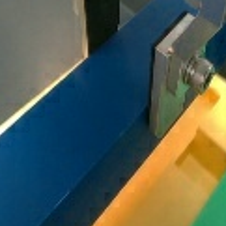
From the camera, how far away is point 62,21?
361mm

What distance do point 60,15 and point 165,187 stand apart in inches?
9.49

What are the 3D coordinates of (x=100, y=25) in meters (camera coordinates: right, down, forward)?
(-0.006, -0.031, 0.143)

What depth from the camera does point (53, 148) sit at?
11.7cm

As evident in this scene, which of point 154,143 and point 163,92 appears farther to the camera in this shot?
point 154,143

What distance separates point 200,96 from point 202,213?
0.104 m

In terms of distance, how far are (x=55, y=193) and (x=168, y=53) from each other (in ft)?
0.184

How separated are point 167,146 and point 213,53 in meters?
0.066

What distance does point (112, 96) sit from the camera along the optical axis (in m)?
0.131

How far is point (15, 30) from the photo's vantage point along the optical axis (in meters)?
0.348

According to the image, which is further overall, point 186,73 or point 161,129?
point 161,129

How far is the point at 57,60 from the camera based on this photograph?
0.325m

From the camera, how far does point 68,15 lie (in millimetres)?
368

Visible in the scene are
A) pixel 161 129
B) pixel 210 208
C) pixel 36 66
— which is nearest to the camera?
pixel 161 129

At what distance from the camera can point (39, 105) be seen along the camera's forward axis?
0.128 metres

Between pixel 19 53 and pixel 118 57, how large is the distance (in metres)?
0.215

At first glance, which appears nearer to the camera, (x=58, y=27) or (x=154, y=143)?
(x=154, y=143)

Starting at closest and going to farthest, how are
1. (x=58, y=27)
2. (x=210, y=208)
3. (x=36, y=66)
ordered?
(x=210, y=208)
(x=36, y=66)
(x=58, y=27)

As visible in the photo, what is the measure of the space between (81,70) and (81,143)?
32mm

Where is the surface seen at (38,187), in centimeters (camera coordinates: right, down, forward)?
(-2.8, 2.1, 10.8)

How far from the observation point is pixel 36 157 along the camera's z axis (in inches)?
4.50

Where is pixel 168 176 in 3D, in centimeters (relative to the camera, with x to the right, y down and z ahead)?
(3.7, 3.2, 19.0)

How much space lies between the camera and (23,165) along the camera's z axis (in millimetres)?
112
